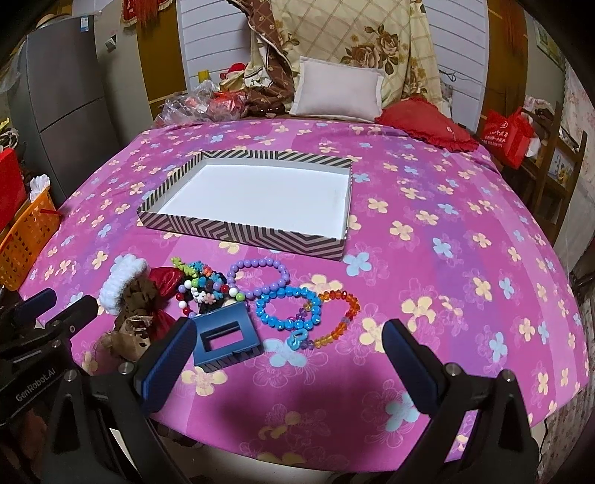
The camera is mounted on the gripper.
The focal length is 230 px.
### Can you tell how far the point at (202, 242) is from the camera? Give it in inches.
I'd say 12.1 in.

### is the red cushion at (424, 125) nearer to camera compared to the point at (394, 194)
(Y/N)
N.

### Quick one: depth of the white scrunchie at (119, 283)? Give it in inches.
Around 8.5 in.

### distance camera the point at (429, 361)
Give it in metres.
I'd say 0.067 m.

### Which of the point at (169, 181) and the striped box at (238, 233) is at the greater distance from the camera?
The point at (169, 181) lies farther out.

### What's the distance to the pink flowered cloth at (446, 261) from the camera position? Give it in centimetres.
The depth is 26.5 cm.

